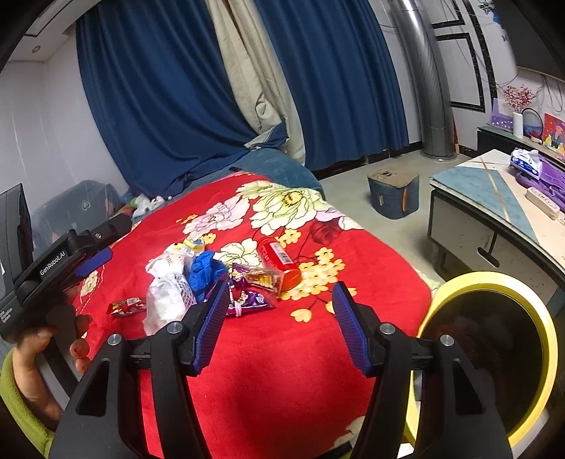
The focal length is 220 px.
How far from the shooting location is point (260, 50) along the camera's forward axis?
1.21 m

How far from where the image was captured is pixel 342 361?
0.15 m

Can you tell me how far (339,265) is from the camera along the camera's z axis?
248 millimetres

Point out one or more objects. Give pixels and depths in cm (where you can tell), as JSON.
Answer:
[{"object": "red flowered blanket", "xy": [283, 353], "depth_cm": 17.3}, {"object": "low table", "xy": [494, 197]}, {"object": "red can", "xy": [279, 257], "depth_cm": 25.8}, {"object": "blue box stool", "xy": [392, 194], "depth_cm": 109.6}, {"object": "yellow-rimmed bin", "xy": [494, 276]}]

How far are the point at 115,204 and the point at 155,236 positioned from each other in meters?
1.46

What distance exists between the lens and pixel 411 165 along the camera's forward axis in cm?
170.4

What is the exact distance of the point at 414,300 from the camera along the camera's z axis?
0.18 meters

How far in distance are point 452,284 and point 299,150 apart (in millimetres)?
1739

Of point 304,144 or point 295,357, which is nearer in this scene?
point 295,357

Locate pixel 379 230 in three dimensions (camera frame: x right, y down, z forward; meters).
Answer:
(0.565, -0.010, 1.151)

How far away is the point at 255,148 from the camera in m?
1.46

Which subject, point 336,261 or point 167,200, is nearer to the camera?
point 336,261

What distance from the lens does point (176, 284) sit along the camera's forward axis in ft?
0.67

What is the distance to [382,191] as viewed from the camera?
1.15m

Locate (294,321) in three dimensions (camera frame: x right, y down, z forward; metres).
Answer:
(0.013, 0.087, 0.197)

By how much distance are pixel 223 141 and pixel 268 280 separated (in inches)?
63.85

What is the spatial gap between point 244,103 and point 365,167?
1257 mm

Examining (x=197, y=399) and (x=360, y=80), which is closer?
(x=197, y=399)
